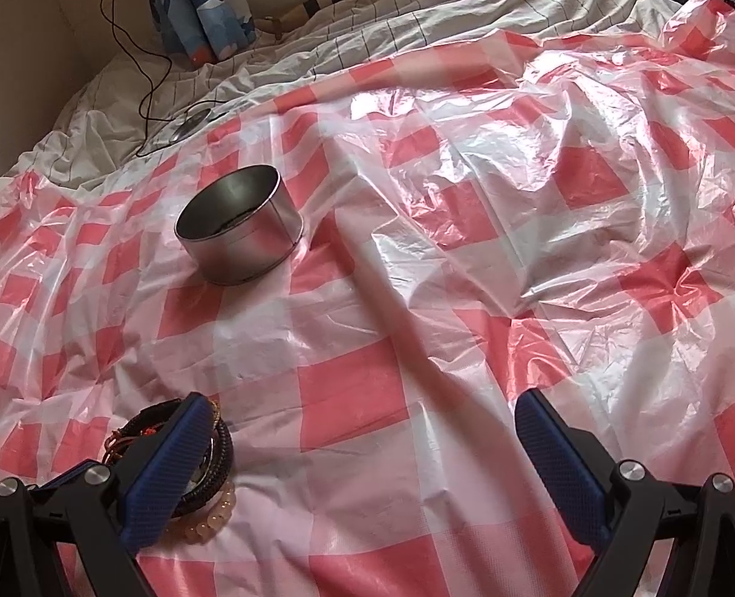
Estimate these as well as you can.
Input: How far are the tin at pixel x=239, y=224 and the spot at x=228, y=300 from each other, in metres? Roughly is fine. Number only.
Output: 0.06
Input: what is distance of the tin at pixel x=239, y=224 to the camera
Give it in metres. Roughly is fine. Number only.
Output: 0.25
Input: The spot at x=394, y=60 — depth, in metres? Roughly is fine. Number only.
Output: 0.41
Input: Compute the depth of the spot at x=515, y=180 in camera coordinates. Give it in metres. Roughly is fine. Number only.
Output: 0.24
